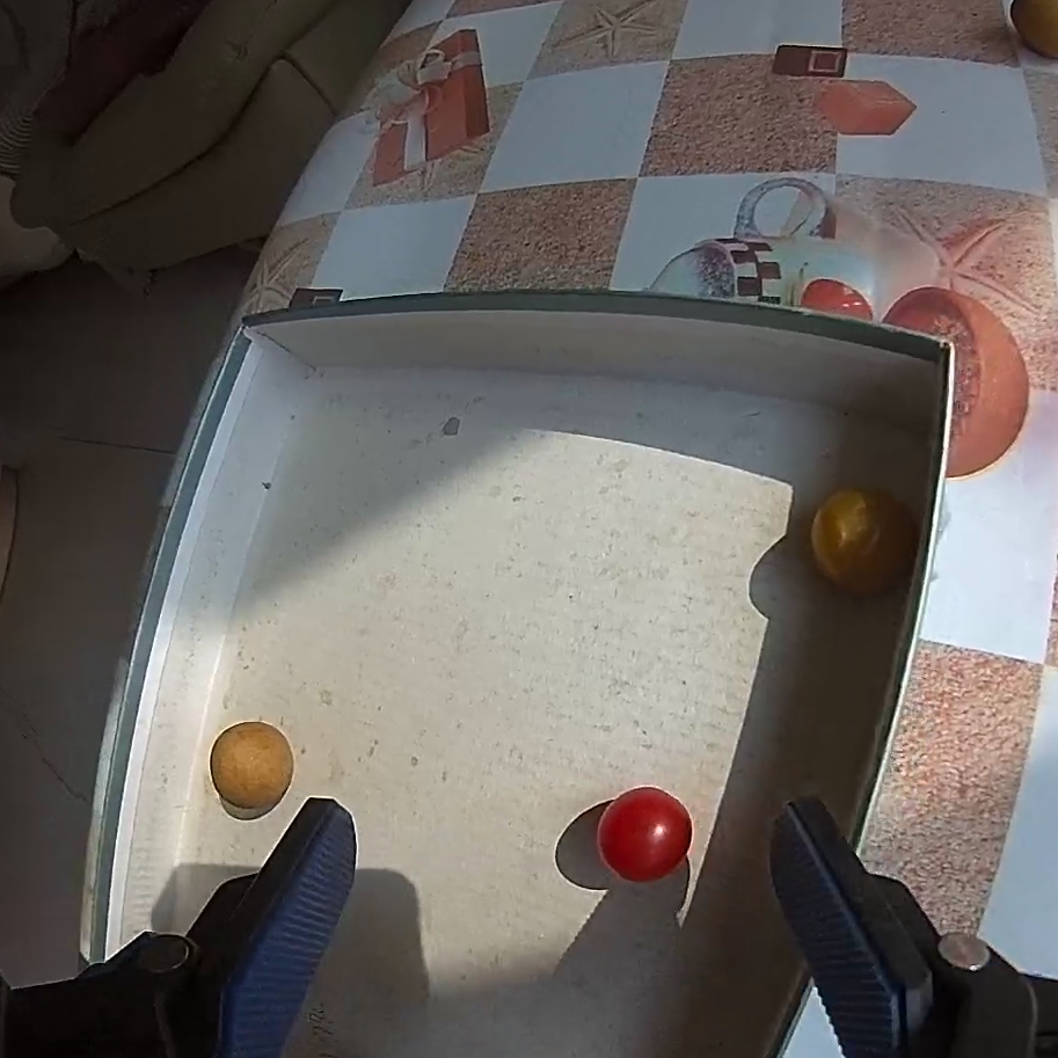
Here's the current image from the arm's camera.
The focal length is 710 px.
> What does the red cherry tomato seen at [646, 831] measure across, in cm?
around 2.0 centimeters
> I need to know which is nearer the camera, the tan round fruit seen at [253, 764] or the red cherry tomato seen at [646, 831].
the red cherry tomato
